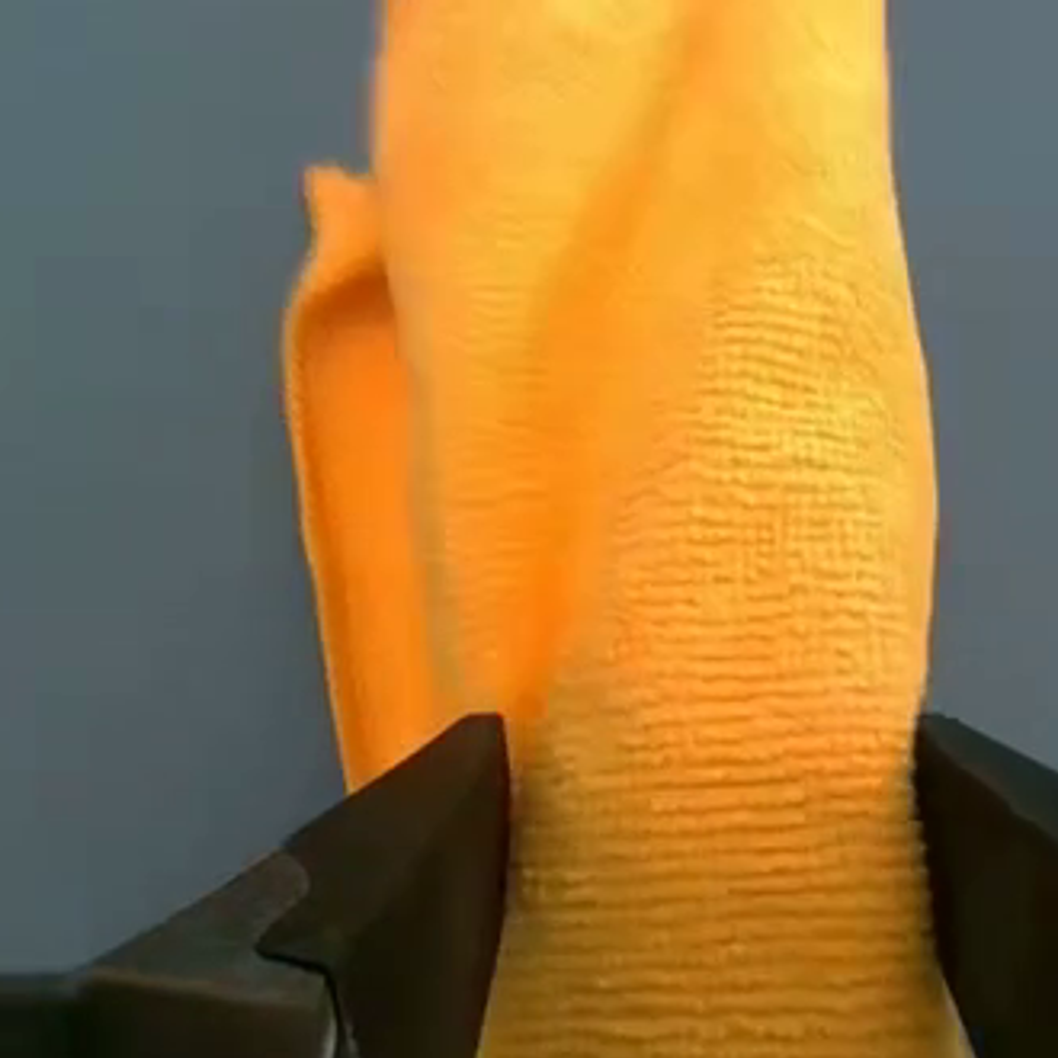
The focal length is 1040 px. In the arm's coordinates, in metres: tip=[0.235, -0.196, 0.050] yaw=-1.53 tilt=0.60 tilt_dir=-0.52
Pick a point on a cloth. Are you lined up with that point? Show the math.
Cloth: pixel (694, 482)
Going straight down, the gripper lands at: (704, 767)
Gap right in the image ≈ -0.006 m
Gap up in the image ≈ 0.027 m
Image right, in the arm's axes = (cos(yaw), sin(yaw)) = (cos(-1.53), sin(-1.53)) = (0.041, -0.999)
Image up, in the arm's axes = (-sin(yaw), cos(yaw)) = (0.999, 0.041)
Move = gap right × image right + gap up × image up = -0.006 × (0.041, -0.999) + 0.027 × (0.999, 0.041) = (0.027, 0.007) m
Target = tip + move = (0.235, -0.196) + (0.027, 0.007) = (0.262, -0.189) m
Length of the move = √(0.027² + 0.007²) = 0.028 m
Lined up (within 0.02 m)? 0.028 ≥ 0.02, so no
